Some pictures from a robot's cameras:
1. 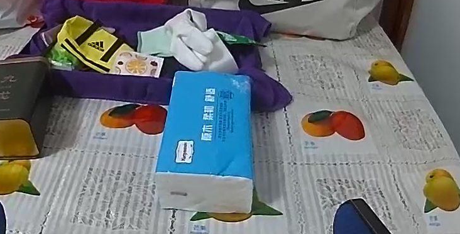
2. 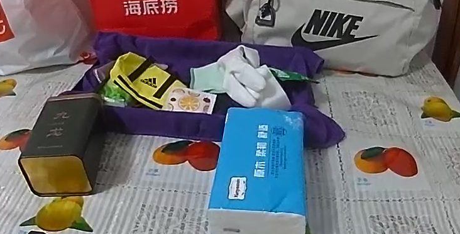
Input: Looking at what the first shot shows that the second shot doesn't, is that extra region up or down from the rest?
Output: Down
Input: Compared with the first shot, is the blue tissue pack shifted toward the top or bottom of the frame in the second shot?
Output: Bottom
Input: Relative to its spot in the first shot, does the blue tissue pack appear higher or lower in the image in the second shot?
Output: Lower
